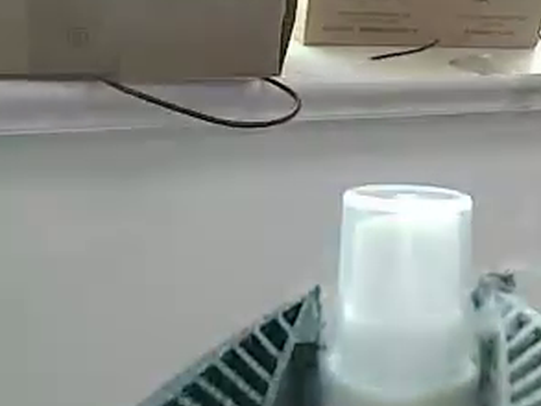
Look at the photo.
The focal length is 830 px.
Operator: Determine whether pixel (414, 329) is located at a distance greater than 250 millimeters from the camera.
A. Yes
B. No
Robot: B
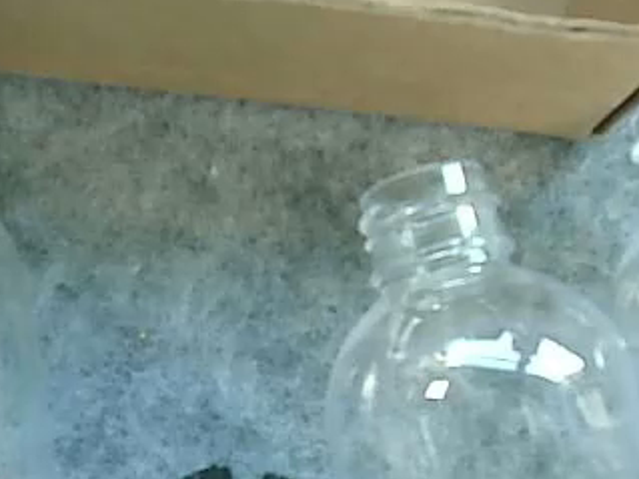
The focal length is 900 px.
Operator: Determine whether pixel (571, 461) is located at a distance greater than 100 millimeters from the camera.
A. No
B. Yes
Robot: B
